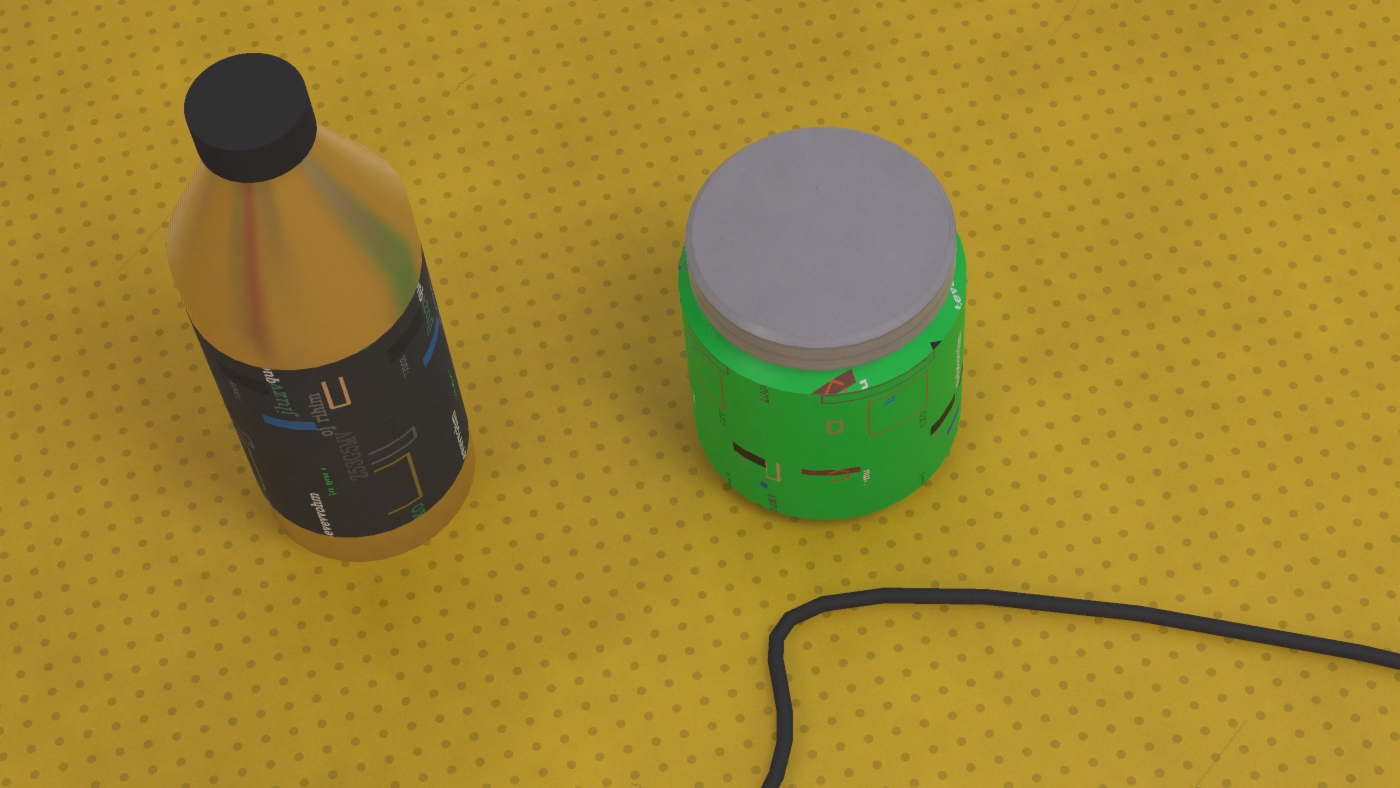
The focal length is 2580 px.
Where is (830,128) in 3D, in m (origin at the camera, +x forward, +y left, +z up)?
(0.711, -0.036, 0.073)

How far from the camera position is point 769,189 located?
70.1cm

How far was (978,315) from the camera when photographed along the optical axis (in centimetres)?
78.8

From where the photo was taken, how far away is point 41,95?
33.76 inches

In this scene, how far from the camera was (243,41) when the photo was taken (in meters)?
0.864

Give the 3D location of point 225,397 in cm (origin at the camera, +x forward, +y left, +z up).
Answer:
(70.3, 12.9, -0.1)

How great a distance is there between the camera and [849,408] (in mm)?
696

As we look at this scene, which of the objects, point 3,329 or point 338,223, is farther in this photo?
point 3,329

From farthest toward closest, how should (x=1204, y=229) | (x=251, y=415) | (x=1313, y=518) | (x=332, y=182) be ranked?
(x=1204, y=229), (x=1313, y=518), (x=251, y=415), (x=332, y=182)

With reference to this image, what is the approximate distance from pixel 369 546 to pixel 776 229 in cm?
15.6

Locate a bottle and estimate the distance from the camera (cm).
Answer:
(317, 318), 65.2 cm

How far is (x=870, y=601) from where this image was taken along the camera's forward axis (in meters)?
0.735

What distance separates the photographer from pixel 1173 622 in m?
0.725

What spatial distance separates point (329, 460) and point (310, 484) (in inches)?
0.63

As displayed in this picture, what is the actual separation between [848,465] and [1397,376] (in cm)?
17.4

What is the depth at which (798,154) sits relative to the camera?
707mm

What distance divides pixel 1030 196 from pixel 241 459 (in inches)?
10.13

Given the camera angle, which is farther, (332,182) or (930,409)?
(930,409)
